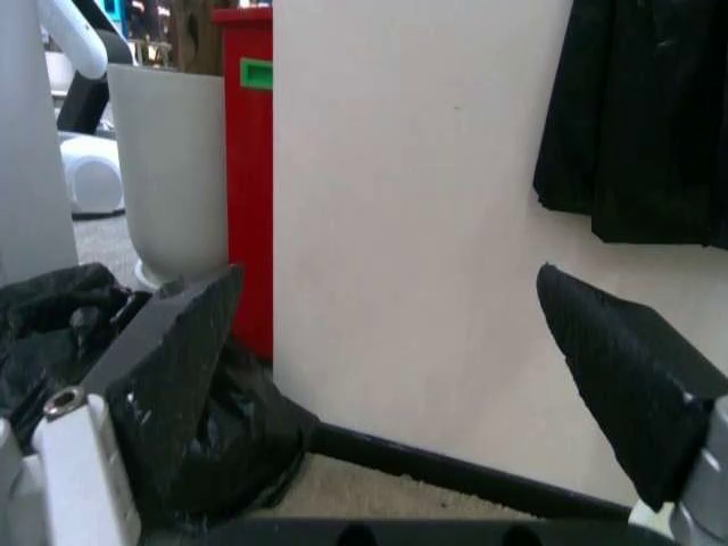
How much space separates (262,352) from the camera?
32.52 inches

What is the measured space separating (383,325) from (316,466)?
0.781 feet

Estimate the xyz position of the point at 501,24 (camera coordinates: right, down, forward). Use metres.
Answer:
(0.179, -0.244, 0.473)

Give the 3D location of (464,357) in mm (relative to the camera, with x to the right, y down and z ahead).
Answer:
(165, 96, 594)

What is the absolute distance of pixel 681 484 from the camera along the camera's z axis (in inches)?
3.06

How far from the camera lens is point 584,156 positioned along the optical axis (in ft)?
1.52

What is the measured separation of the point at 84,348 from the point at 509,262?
695 millimetres

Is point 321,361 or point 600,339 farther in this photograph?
point 321,361

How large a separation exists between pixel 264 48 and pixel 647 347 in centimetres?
73.5

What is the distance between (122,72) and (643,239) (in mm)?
971

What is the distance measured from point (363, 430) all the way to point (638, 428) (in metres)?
0.61

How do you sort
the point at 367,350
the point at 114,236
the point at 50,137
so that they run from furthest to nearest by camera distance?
the point at 114,236, the point at 50,137, the point at 367,350

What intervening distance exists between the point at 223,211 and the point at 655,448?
90.1cm

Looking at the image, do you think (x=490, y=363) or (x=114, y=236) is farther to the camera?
(x=114, y=236)

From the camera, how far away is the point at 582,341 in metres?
0.10

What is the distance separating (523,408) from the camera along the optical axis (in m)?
0.59

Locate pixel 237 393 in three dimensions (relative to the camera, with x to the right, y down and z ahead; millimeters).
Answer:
(-189, 131, 561)

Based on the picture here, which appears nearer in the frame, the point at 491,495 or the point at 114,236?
the point at 491,495

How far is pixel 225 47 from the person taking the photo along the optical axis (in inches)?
28.05

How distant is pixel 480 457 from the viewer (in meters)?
0.63

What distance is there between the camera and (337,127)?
552mm

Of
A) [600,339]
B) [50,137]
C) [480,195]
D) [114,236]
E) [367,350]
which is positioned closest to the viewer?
[600,339]

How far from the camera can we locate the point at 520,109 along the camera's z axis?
0.49 metres
